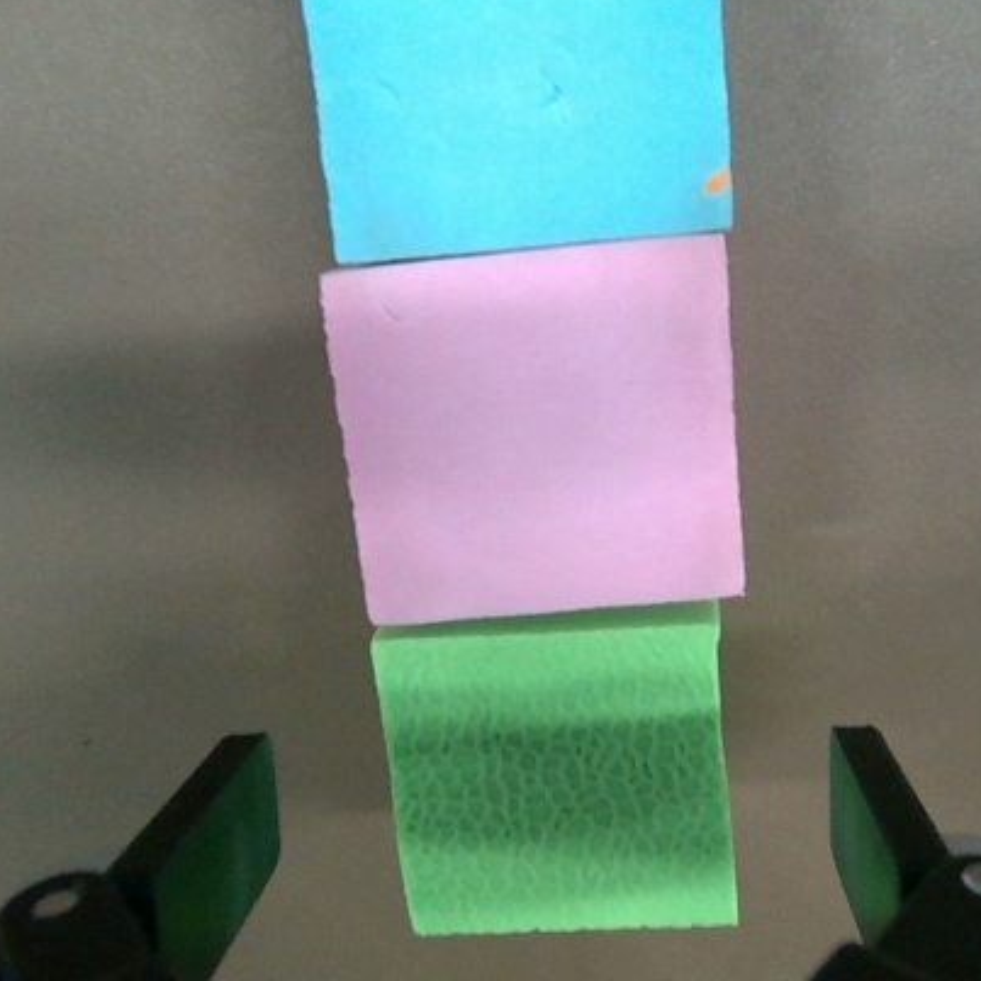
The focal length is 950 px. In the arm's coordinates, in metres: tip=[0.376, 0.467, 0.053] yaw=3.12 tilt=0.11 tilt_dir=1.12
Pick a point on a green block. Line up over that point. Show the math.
Green block: pixel (551, 738)
Going straight down, the gripper lands at: (557, 743)
Offset right in the image ≈ -0.001 m
Offset up in the image ≈ 0.002 m
Image right, in the arm's axes = (cos(yaw), sin(yaw)) = (cos(3.12), sin(3.12)) = (-1.000, 0.022)
Image up, in the arm's axes = (-sin(yaw), cos(yaw)) = (-0.022, -1.000)
Move = offset right × image right + offset up × image up = -0.001 × (-1.000, 0.022) + 0.002 × (-0.022, -1.000) = (0.001, -0.002) m
Goal = tip + move = (0.376, 0.467) + (0.001, -0.002) = (0.377, 0.465) m
Length of the move = √(0.001² + (-0.002)²) = 0.002 m
Lined up before the move (within 0.02 m)? 0.002 < 0.02, so yes
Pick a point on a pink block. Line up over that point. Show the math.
Pink block: pixel (534, 397)
Going straight down, the gripper lands at: (557, 743)
Offset right in the image ≈ -0.001 m
Offset up in the image ≈ 0.063 m
Image right, in the arm's axes = (cos(yaw), sin(yaw)) = (cos(3.12), sin(3.12)) = (-1.000, 0.022)
Image up, in the arm's axes = (-sin(yaw), cos(yaw)) = (-0.022, -1.000)
Move = offset right × image right + offset up × image up = -0.001 × (-1.000, 0.022) + 0.063 × (-0.022, -1.000) = (0.000, -0.063) m
Goal = tip + move = (0.376, 0.467) + (0.000, -0.063) = (0.376, 0.404) m
Length of the move = √(0.000² + (-0.063)²) = 0.063 m
Lined up before the move (within 0.02 m)? 0.063 ≥ 0.02, so no
